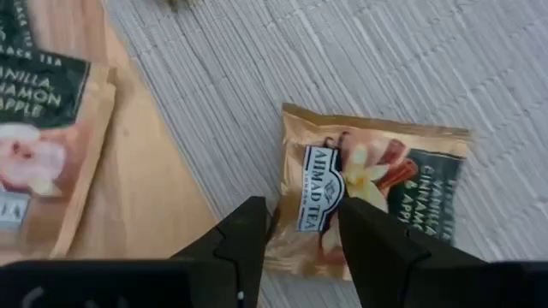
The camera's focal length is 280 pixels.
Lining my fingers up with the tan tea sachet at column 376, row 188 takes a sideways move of 2.6 centimeters to the right.
